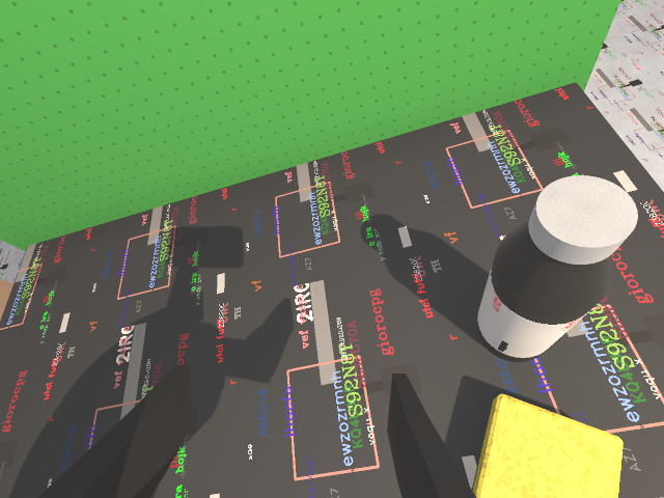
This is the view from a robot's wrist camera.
how far is the hand from the bottle at pixel (x=554, y=266) at the finger tips
I need it in cm. 10.9
how far is the hand from the point at (x=28, y=403) at the finger tips
I need it in cm. 35.3
how far is the hand from the point at (x=490, y=72) at the finger tips
I need it in cm. 32.4
how far is the hand from the point at (x=259, y=181) at the finger tips
I need it in cm. 30.3
